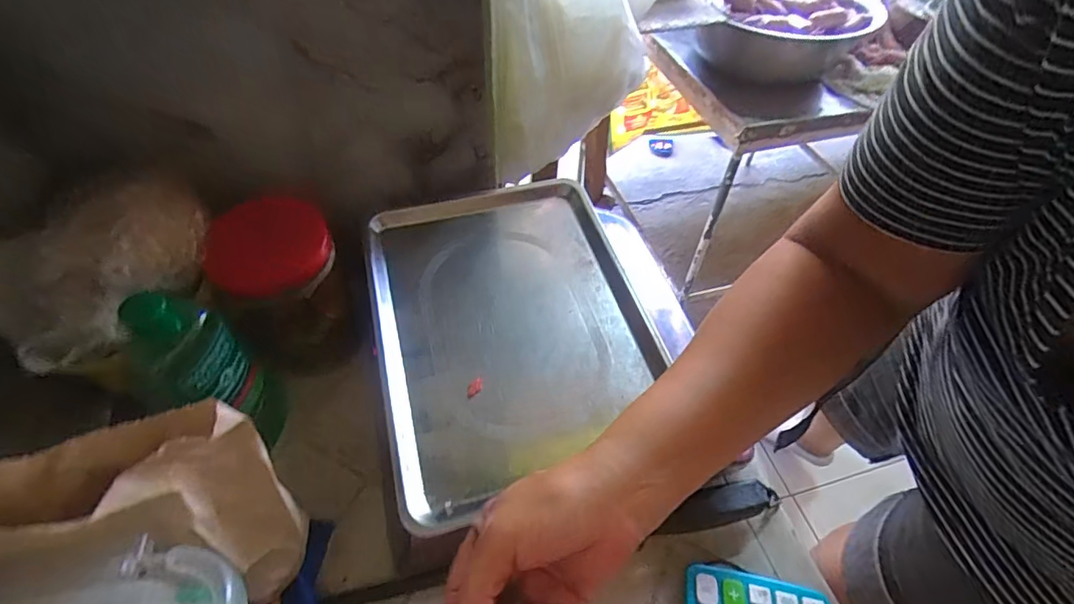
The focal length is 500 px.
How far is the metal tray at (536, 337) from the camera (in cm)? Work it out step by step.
Endpoints: (403, 208), (465, 528)
Actual size ≈ 29.4 cm
Size in pixels = √((465 - 403)² + (528 - 208)²) = 326 px
Distance = focal length × actual size / size in pixels = 500 × 29.4 / 326 = 45.1 cm
